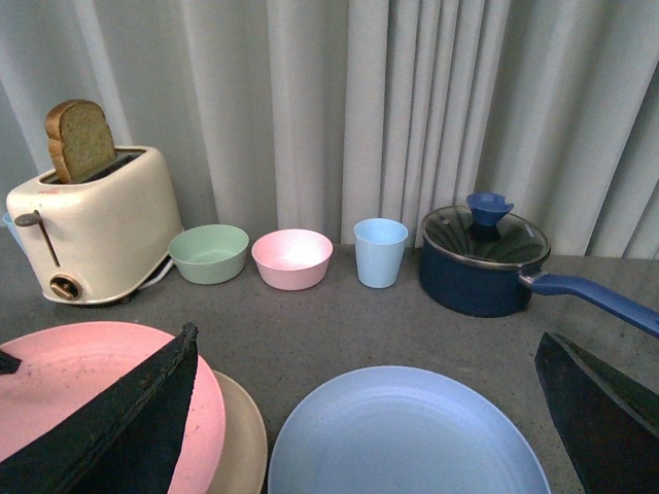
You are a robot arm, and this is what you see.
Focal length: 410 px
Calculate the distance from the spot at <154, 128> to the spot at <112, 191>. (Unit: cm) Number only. 18.0
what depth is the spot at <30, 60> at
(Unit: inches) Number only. 22.8
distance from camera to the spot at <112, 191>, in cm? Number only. 50.4
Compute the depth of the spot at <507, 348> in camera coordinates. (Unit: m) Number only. 0.483
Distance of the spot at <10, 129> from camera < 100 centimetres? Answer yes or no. yes
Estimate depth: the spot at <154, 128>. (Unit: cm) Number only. 63.8
